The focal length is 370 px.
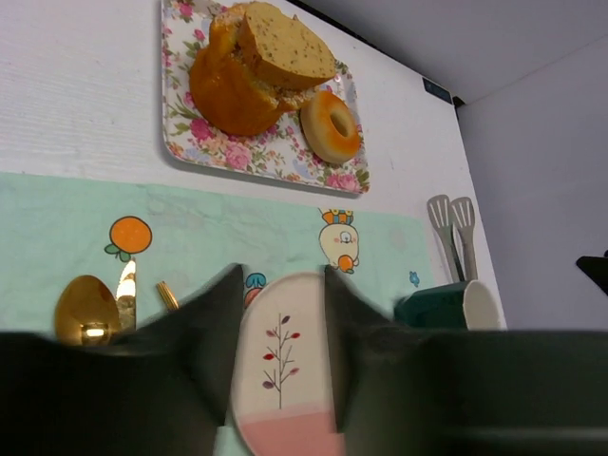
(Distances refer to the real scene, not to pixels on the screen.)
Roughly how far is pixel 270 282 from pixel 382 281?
19.4cm

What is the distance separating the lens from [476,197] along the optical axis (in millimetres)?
784

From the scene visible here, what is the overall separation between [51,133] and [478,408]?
0.366 m

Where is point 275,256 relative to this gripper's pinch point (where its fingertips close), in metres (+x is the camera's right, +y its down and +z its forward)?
(-0.019, 0.010, 0.266)

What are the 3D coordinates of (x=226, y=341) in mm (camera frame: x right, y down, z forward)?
(-21, 32, 109)

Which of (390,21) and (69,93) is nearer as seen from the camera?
(69,93)

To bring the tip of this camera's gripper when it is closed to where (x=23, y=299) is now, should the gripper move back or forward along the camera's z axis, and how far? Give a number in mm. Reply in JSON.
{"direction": "forward", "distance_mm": 118}

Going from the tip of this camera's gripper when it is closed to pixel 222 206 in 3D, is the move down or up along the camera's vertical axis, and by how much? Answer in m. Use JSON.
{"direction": "up", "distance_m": 0.043}

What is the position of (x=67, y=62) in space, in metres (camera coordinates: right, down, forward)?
(-0.205, -0.152, 0.330)

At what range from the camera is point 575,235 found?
691mm

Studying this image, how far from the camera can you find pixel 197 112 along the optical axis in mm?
397

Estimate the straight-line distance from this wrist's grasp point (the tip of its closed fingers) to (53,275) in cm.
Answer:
22.6

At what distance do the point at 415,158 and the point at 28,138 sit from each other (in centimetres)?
56.6

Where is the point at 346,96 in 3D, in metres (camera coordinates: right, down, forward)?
(0.076, -0.207, 0.570)

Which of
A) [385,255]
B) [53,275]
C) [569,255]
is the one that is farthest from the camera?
[569,255]

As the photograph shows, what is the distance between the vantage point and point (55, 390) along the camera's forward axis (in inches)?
1.50

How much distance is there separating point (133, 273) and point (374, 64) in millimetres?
547

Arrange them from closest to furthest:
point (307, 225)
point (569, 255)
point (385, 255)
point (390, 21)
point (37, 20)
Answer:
point (37, 20)
point (307, 225)
point (385, 255)
point (390, 21)
point (569, 255)

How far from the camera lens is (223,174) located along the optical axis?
0.401 m

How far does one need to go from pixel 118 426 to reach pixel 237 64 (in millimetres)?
343

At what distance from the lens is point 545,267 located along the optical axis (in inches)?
28.52

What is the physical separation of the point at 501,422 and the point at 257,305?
36.2 centimetres

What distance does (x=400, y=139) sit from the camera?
0.647 meters

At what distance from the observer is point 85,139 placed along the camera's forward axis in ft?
1.059

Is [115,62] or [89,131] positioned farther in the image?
[115,62]

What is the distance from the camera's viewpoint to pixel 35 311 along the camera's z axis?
0.887 feet

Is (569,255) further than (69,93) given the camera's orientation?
Yes
